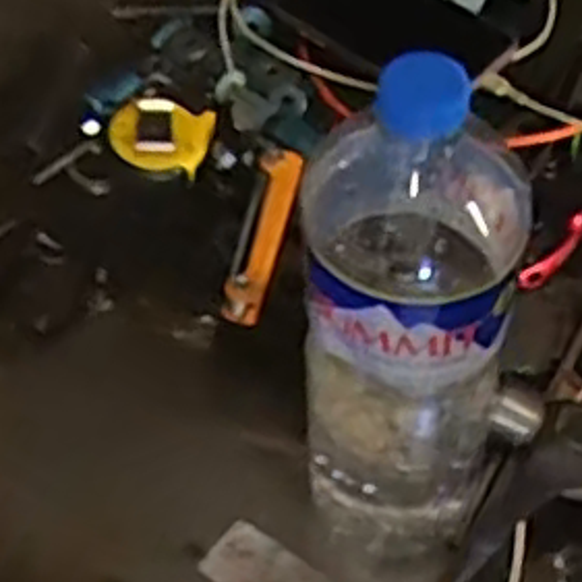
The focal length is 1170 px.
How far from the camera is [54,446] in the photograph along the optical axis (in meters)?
0.67

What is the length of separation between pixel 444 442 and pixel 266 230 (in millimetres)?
151

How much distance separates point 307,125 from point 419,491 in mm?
241

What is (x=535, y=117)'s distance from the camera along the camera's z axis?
2.303 feet

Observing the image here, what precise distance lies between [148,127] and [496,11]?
0.784 feet

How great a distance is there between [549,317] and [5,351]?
0.32 m

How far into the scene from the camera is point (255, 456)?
2.163 ft

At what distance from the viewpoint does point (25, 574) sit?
630 mm

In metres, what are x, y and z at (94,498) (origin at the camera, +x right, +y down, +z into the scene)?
(-0.108, 0.114, 0.652)

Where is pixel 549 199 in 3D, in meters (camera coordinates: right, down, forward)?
(0.183, -0.064, 0.821)

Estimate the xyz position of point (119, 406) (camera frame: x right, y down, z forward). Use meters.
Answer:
(-0.099, 0.067, 0.682)

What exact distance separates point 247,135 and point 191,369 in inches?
5.88

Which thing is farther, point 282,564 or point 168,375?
point 168,375

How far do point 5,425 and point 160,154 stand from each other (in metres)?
0.18

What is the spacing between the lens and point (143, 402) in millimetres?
683

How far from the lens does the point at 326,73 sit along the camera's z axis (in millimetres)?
734

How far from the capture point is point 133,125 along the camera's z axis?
2.244 ft

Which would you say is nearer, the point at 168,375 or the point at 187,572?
the point at 187,572

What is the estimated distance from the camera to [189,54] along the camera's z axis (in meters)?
0.75

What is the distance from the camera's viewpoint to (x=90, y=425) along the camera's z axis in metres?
0.68
